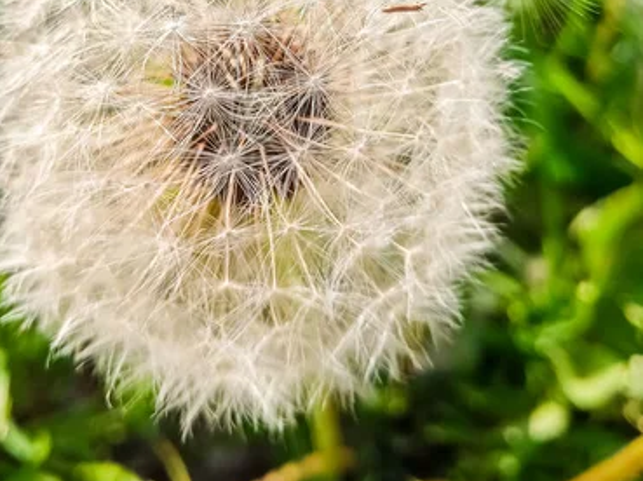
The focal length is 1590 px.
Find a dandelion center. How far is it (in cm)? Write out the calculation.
Pixel: (250, 114)
Edge pixels: (246, 204), (253, 30)
Size in the image = √((253 - 246)² + (204 - 30)²) = 174 px
Actual size ≈ 1.3 cm
Depth = focal length · actual size / size in the image = 1590 · 1.3 / 174 = 11.9 cm
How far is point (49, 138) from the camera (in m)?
0.121
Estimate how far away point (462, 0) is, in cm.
12.1
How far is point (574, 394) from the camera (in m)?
0.135
